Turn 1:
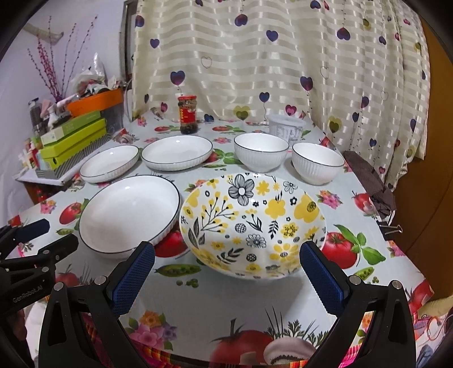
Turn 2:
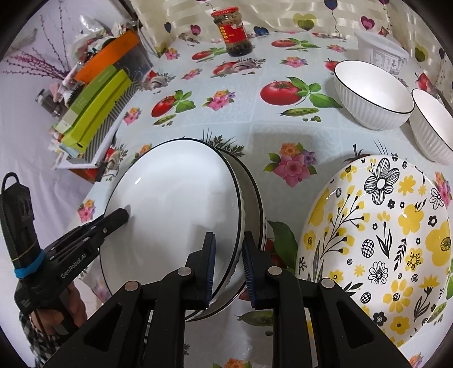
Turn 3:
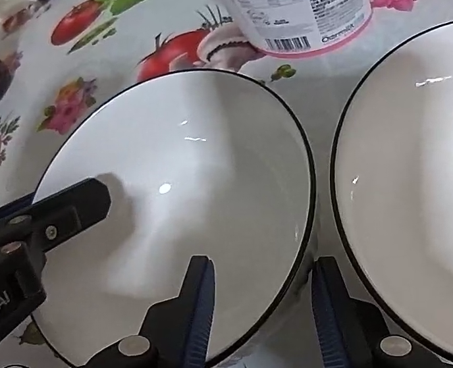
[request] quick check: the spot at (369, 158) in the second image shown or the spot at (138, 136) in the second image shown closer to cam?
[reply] the spot at (369, 158) in the second image shown
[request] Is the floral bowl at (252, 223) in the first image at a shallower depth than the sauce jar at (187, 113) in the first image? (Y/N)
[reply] Y
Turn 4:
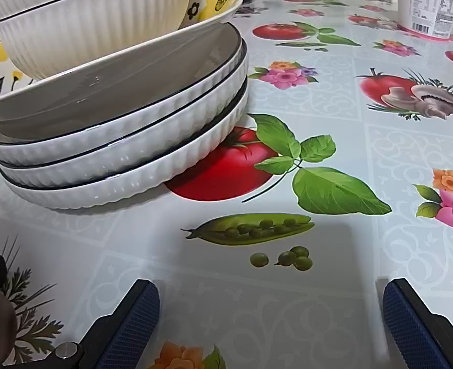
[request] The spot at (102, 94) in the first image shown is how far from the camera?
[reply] 0.506m
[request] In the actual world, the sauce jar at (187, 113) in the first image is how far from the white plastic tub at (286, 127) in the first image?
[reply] 0.326m
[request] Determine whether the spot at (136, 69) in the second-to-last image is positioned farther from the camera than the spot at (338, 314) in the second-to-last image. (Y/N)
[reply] Y
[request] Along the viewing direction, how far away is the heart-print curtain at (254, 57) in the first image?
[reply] 0.510m
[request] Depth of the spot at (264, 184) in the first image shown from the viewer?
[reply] 0.267m
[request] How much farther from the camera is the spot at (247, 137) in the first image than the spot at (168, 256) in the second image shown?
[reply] 0.236m
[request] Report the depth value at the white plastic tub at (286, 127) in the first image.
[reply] 0.420m
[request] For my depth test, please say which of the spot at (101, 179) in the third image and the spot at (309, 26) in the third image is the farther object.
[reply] the spot at (309, 26) in the third image
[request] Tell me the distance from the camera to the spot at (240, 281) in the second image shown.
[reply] 0.110m
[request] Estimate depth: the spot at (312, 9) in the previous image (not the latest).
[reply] 0.188m
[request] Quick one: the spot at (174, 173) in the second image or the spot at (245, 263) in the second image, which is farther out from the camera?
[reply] the spot at (174, 173) in the second image
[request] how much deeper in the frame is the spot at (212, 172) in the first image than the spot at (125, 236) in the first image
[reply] 0.148m
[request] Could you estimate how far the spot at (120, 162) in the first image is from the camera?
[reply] 0.410m
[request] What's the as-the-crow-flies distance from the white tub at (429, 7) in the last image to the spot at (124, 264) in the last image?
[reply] 0.465m
